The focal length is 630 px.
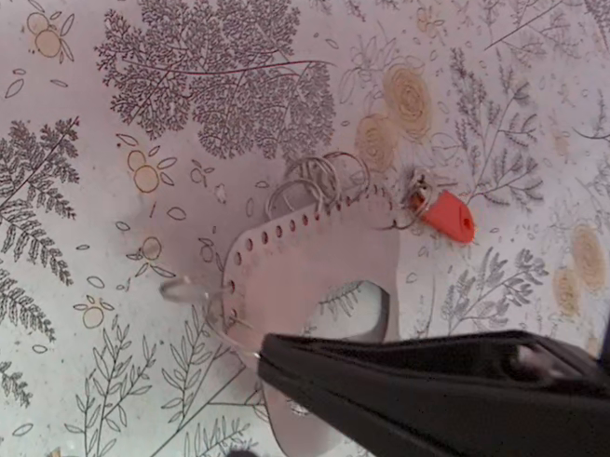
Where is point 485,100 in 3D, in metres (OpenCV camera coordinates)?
(0.099, -0.074, 0.429)

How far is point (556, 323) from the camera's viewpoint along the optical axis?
1.482 feet

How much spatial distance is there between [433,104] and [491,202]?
65 millimetres

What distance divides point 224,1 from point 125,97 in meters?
0.073

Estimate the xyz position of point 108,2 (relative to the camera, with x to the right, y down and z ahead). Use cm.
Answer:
(-7.1, -8.0, 22.4)

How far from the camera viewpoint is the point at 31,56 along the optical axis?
0.197 metres

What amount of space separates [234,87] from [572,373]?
0.147 m

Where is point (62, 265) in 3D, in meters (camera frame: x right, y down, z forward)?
(-0.079, 0.014, 0.202)

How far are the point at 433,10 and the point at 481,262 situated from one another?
133mm

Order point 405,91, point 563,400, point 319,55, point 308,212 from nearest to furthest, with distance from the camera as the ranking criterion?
point 563,400 → point 308,212 → point 319,55 → point 405,91

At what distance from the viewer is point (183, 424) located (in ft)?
0.775

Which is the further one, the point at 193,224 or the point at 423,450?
the point at 193,224

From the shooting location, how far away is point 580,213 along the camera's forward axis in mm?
497

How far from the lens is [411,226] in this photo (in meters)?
0.356

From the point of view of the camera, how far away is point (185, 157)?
0.248 metres

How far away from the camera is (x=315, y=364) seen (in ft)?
0.616

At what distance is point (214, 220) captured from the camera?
256 millimetres

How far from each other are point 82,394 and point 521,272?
0.293 m

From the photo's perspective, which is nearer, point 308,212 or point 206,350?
point 206,350

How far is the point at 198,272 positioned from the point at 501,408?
110 millimetres

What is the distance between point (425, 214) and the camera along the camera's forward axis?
14.23 inches

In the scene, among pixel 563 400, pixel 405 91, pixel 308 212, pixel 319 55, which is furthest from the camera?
pixel 405 91
